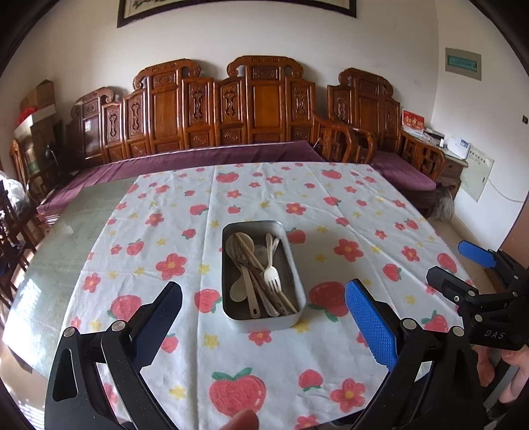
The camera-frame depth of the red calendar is 1280 mm.
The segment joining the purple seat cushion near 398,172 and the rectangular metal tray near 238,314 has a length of 1197 mm.
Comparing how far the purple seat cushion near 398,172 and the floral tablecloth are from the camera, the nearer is the floral tablecloth.
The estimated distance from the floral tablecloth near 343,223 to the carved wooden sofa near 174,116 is 1290 mm.
